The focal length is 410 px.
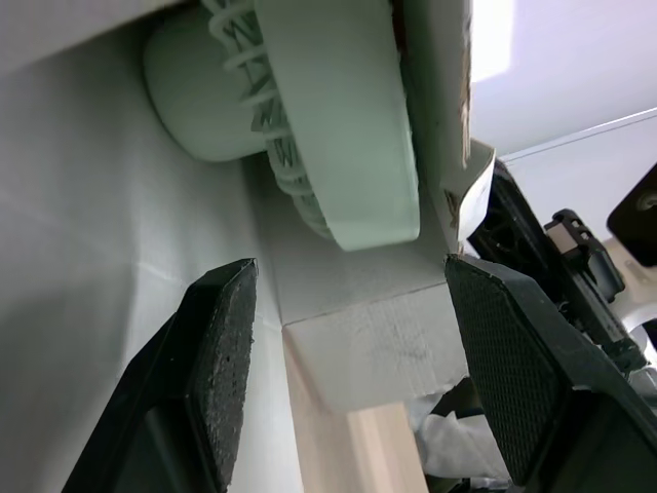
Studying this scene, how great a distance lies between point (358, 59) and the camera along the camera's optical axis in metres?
0.075

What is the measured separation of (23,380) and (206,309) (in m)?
0.031

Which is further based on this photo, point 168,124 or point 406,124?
point 168,124

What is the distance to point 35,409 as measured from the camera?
0.065 metres

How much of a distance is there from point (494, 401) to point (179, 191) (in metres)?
0.104

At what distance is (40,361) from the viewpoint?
68 mm

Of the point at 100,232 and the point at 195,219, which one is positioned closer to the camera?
the point at 100,232

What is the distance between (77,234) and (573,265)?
0.176 meters

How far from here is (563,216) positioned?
18.4cm

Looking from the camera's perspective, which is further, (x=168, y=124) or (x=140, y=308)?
(x=168, y=124)

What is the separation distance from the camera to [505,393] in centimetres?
7.2

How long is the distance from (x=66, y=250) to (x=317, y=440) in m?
0.157

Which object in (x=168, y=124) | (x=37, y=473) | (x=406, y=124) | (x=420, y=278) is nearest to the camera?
(x=37, y=473)

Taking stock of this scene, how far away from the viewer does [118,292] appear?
0.298 feet

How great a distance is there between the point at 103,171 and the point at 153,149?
0.024 metres

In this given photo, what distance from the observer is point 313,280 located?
185 millimetres

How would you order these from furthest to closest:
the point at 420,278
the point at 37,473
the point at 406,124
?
1. the point at 420,278
2. the point at 406,124
3. the point at 37,473

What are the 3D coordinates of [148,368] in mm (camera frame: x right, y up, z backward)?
(-29, -20, -64)

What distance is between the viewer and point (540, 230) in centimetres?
17.0

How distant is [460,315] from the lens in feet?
0.313

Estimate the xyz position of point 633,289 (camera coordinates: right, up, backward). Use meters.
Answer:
(0.130, -0.019, -0.171)

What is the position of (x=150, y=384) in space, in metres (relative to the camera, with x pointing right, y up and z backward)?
(-0.027, -0.021, -0.061)

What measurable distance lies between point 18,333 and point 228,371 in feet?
0.114
